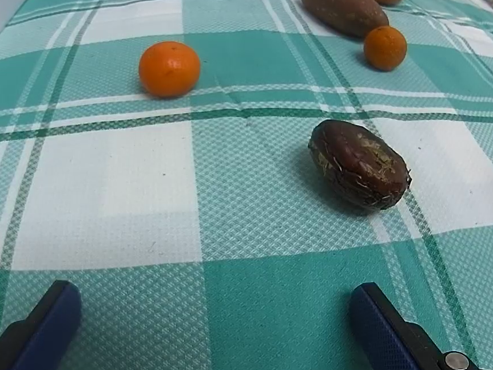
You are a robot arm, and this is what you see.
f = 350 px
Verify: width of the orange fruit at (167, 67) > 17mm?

yep

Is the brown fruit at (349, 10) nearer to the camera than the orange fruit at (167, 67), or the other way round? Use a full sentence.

Comparing the orange fruit at (167, 67) and the brown fruit at (349, 10), the smaller distance from the camera belongs to the orange fruit.

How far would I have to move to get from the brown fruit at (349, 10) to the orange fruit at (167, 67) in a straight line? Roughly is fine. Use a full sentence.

Measured point to point, the brown fruit at (349, 10) and the orange fruit at (167, 67) are 151mm apart.

